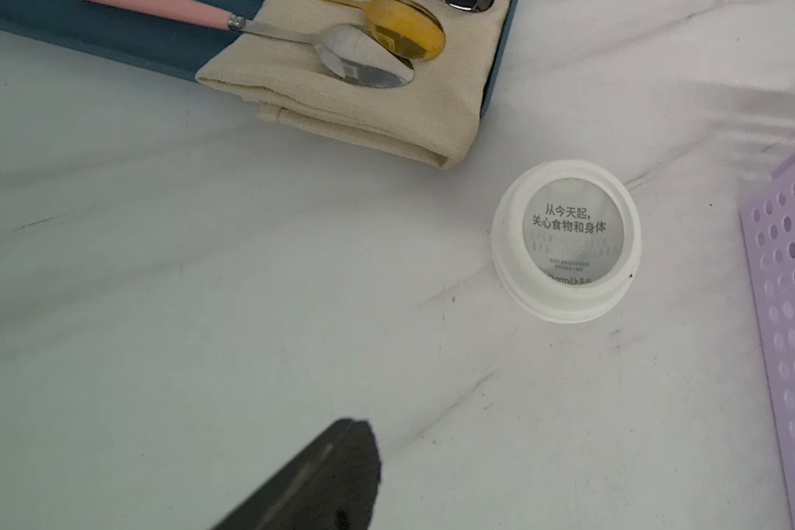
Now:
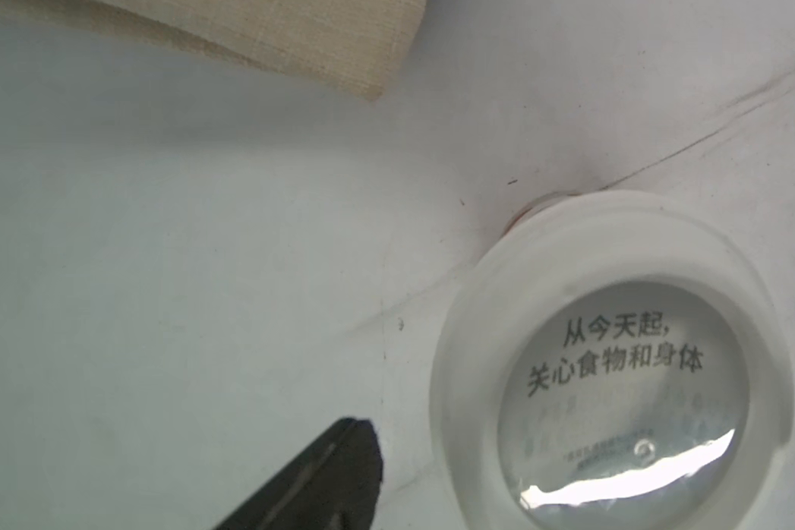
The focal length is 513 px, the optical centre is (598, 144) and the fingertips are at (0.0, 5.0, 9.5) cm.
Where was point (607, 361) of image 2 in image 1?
[564, 225]
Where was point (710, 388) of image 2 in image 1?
[609, 236]
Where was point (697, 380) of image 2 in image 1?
[604, 233]
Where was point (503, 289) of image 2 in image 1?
[518, 186]
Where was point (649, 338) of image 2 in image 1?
[582, 220]
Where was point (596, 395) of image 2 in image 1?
[561, 239]
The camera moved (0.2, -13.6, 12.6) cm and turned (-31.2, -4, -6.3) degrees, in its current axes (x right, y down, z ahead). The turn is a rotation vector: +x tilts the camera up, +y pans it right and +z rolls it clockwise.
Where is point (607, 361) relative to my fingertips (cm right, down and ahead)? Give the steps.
Match in image 1: (564, 225)
Lens distortion: small
Without the rotation = (564, 225) rotated by (31.2, 4, 6.3) degrees = (607, -68)
Shift in y = -68 − 361 = -429 px
Pixels from centre = -68 − 144 = -212 px
Depth = (focal length × move down − pixels from centre × move ahead) ÷ shift = (513 × (-13.6) − (-212) × 12.6) ÷ (-429) = (-6976.8 − (-2671.2)) ÷ (-429) = -4305.6 ÷ (-429) = 10.0 cm
Right of the camera ≈ 0.2 cm
Down from the camera ≈ 4.0 cm
Offset = (right, down, depth) − fingertips = (0.2, 4.0, 10.0) − (0.0, 5.0, 9.5) = (0.2, -1.0, 0.5) cm
Between the fingers? maybe
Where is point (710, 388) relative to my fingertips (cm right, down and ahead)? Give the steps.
Match in image 1: (609, 236)
Lens distortion: small
Without the rotation = (609, 236) rotated by (31.2, 4, 6.3) degrees = (653, -50)
Shift in y = -50 − 388 = -438 px
Pixels from centre = -50 − 144 = -194 px
Depth = (focal length × move down − pixels from centre × move ahead) ÷ shift = (513 × (-13.6) − (-194) × 12.6) ÷ (-438) = (-6976.8 − (-2444.4)) ÷ (-438) = -4532.4 ÷ (-438) = 10.3 cm
Right of the camera ≈ 2.3 cm
Down from the camera ≈ 4.6 cm
Offset = (right, down, depth) − fingertips = (2.3, 4.6, 10.3) − (0.0, 5.0, 9.5) = (2.3, -0.4, 0.8) cm
Between the fingers? maybe
